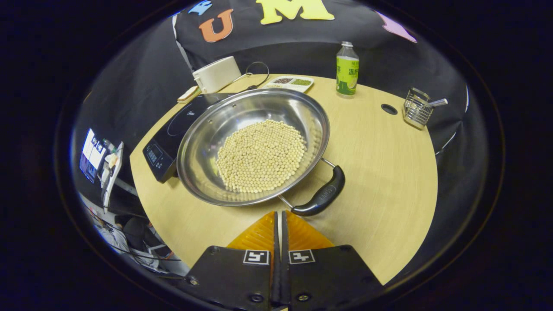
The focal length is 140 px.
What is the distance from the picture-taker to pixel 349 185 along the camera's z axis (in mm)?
208

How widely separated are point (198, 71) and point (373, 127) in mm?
694

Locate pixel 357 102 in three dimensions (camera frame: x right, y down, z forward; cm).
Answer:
(23.8, -19.5, 33.4)

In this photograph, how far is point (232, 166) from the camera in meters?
0.25

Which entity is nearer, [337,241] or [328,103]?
[337,241]

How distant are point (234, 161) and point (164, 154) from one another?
0.22m

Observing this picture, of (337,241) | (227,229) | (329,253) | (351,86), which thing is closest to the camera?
(329,253)

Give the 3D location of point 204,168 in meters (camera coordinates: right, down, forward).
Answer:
(-0.144, 0.021, 0.240)

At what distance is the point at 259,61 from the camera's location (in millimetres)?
564

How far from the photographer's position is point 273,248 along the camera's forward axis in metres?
0.08

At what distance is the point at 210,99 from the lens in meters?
0.39

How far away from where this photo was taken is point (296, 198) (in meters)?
0.22

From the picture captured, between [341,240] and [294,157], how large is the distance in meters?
0.18

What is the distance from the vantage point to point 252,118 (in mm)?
301

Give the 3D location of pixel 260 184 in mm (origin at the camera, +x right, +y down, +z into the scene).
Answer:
(-30, 48, 224)

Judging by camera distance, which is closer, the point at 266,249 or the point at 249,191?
the point at 266,249

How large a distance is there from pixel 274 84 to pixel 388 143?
0.43 m

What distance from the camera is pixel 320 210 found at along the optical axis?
0.14 metres

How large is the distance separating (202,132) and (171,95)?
0.86 m

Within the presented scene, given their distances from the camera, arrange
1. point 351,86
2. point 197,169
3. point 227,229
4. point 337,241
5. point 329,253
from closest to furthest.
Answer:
point 329,253 < point 337,241 < point 227,229 < point 197,169 < point 351,86

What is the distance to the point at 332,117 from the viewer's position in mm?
311

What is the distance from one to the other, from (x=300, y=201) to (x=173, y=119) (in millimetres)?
504

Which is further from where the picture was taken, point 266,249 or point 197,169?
point 197,169
